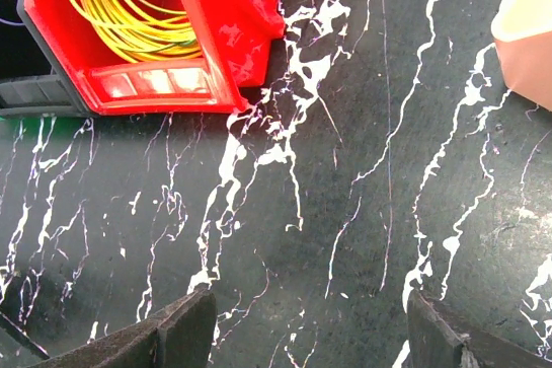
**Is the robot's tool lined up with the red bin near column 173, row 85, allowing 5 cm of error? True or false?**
false

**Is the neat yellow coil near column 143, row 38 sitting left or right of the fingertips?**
left

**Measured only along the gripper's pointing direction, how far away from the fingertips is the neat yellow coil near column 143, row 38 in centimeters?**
17.1 cm

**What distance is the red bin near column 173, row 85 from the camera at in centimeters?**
23.8 cm

